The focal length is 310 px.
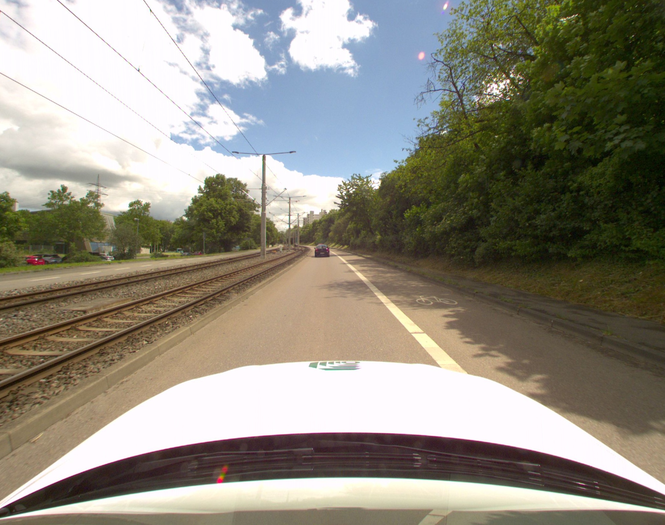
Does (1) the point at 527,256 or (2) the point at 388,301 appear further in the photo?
(1) the point at 527,256

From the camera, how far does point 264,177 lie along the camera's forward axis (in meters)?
31.7

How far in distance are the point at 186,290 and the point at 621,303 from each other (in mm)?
11637

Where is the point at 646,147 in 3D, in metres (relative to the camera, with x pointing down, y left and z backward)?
(-2.10, -5.79, -5.73)

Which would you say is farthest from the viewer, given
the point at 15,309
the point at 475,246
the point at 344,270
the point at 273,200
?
the point at 273,200

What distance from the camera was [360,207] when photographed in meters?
41.0

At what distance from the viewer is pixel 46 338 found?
5416 mm

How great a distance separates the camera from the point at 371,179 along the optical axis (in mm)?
43622

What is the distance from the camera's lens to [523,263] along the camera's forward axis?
10630 millimetres

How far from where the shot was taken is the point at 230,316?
22.2 feet

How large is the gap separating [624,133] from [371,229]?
38315 millimetres

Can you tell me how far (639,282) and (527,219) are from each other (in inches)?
139

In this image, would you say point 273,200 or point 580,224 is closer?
point 580,224

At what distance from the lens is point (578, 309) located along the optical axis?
638cm

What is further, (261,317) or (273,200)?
(273,200)

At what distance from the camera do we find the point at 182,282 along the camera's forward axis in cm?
1261

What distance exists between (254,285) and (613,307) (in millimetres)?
9744

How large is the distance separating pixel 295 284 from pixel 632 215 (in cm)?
972

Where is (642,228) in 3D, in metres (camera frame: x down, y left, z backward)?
(-0.67, -6.10, -6.21)

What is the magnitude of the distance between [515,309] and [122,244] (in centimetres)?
4374

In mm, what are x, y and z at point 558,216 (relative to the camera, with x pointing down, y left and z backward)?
(-1298, -6331, -8813)

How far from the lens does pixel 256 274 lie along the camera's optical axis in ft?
56.6

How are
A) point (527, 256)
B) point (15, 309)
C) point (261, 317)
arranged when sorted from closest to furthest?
1. point (261, 317)
2. point (15, 309)
3. point (527, 256)
